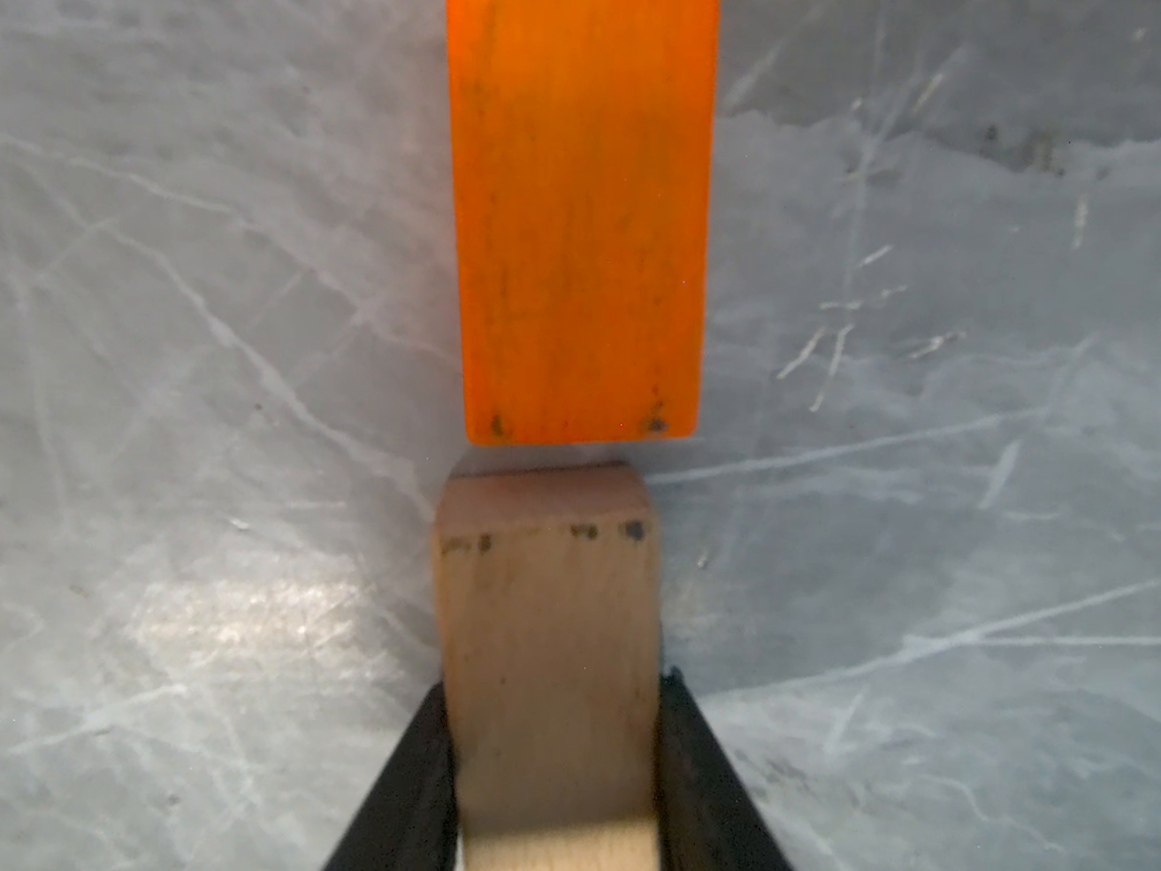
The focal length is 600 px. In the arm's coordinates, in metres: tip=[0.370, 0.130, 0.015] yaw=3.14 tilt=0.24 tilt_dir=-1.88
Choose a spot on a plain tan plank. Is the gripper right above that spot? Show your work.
Plain tan plank: pixel (545, 543)
Spot straight below the gripper: (563, 714)
Offset right in the picture: about -0.004 m
Offset up in the picture: about 0.035 m
Picture right, in the arm's axes = (cos(yaw), sin(yaw)) = (cos(3.14), sin(3.14)) = (-1.000, 0.002)
Picture up, in the arm's axes = (-sin(yaw), cos(yaw)) = (-0.002, -1.000)
Move = offset right * picture right + offset up * picture up = -0.004 * (-1.000, 0.002) + 0.035 * (-0.002, -1.000) = (0.004, -0.035) m
New position = tip + move = (0.370, 0.130) + (0.004, -0.035) = (0.374, 0.095) m
Distance to move = sqrt(0.004^2 + (-0.035)^2) = 0.035 m
Lined up (within 0.02 m)? 0.035 >= 0.02, so no
